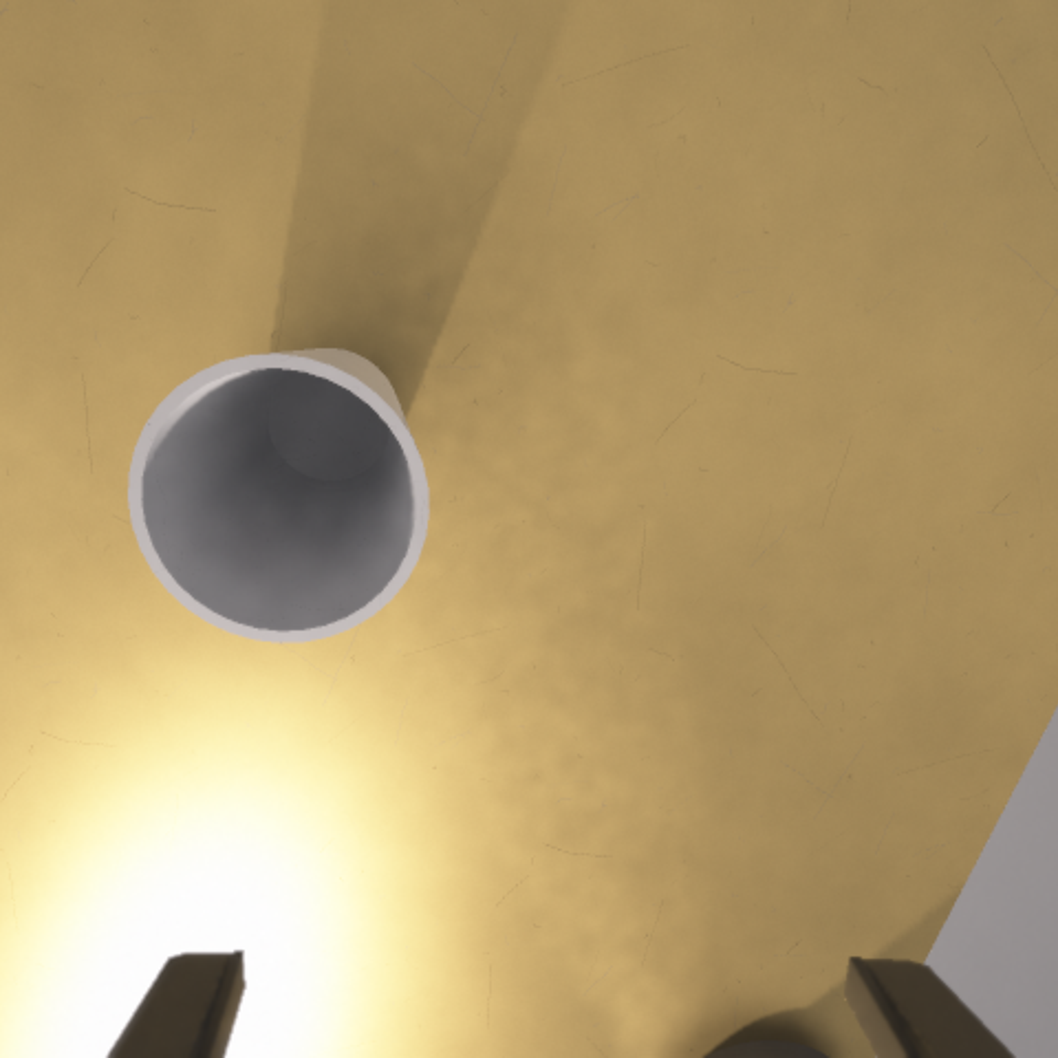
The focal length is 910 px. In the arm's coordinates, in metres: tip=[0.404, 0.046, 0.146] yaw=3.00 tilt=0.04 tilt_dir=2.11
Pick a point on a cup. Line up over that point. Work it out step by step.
Cup: pixel (281, 494)
Going straight down, the gripper lands at: (467, 469)
Gap right in the picture ≈ -0.059 m
Gap up in the picture ≈ -0.001 m
Picture right, in the arm's axes = (cos(yaw), sin(yaw)) = (cos(3.00), sin(3.00)) = (-0.990, 0.141)
Picture up, in the arm's axes = (-sin(yaw), cos(yaw)) = (-0.141, -0.990)
Move = gap right * picture right + gap up * picture up = -0.059 * (-0.990, 0.141) + (-0.001) * (-0.141, -0.990) = (0.059, -0.007) m
Goal = tip + move = (0.404, 0.046) + (0.059, -0.007) = (0.463, 0.039) m
Length of the move = sqrt(0.059^2 + (-0.007)^2) = 0.059 m
Lined up before the move (within 0.02 m)? 0.059 >= 0.02, so no
